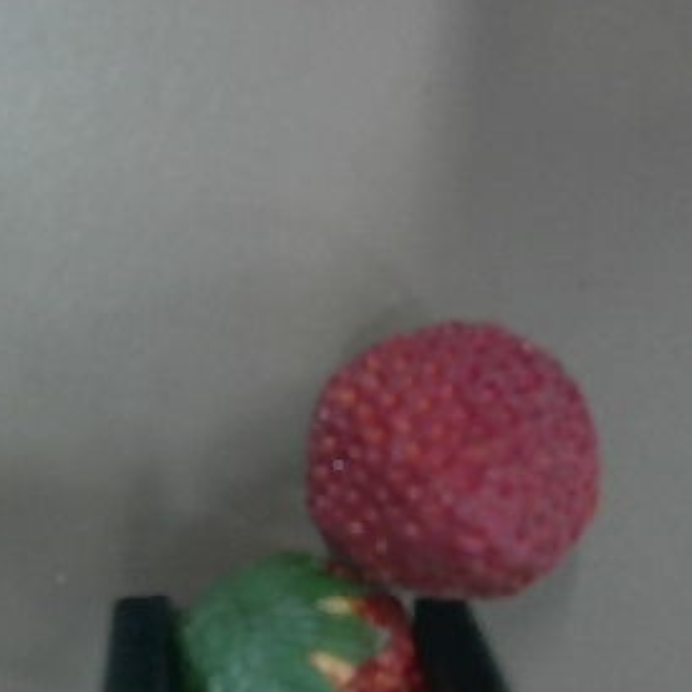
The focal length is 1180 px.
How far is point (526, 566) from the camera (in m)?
0.129
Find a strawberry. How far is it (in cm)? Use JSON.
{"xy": [304, 685], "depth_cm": 13.0}
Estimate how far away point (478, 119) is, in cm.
13.8
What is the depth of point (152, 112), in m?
0.134
